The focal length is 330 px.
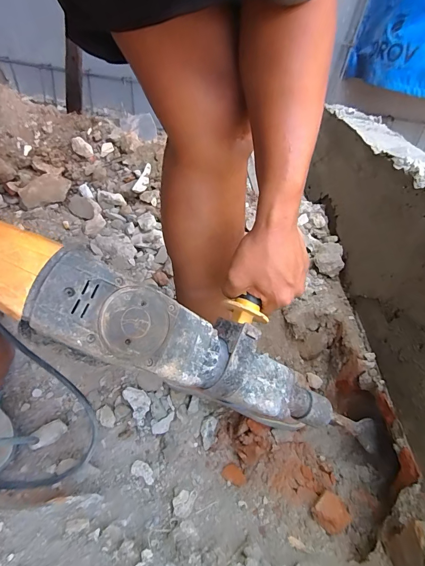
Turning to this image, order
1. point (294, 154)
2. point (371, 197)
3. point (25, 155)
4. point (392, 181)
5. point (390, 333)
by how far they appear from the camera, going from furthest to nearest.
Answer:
1. point (25, 155)
2. point (371, 197)
3. point (392, 181)
4. point (390, 333)
5. point (294, 154)

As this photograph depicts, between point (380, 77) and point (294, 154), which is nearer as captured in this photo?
point (294, 154)

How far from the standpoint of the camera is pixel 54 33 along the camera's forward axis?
152.5 centimetres

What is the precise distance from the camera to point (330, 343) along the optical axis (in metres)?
0.627

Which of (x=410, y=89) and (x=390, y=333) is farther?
(x=410, y=89)

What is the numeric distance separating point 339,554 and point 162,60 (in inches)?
24.01

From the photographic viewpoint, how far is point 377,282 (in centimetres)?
55.4

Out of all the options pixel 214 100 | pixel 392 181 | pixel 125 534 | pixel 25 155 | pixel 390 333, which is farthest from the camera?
pixel 25 155

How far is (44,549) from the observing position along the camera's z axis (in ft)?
1.079

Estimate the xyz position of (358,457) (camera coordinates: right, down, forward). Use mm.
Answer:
(230, 275, 514)

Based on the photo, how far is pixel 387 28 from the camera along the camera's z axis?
118.5 cm

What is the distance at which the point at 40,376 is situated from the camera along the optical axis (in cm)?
60.1

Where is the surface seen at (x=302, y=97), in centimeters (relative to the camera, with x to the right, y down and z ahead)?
(7.7, -15.9, 28.0)

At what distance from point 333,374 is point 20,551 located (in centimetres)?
50.3

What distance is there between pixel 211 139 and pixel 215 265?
15.9 centimetres

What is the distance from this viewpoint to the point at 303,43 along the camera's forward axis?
0.260 metres

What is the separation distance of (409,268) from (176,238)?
0.336 metres

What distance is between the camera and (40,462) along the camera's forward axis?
0.486 meters

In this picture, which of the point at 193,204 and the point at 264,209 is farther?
the point at 193,204

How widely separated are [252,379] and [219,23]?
1.142ft

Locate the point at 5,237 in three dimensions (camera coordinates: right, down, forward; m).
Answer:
(-0.149, -0.033, 0.234)

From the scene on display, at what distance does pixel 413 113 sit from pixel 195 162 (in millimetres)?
1653

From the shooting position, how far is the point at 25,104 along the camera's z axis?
0.870 meters
